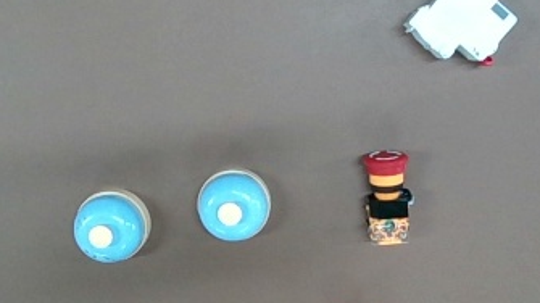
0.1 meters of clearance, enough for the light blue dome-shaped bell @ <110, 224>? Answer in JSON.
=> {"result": true}
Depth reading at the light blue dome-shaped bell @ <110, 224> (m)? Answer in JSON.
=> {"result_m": 0.515}
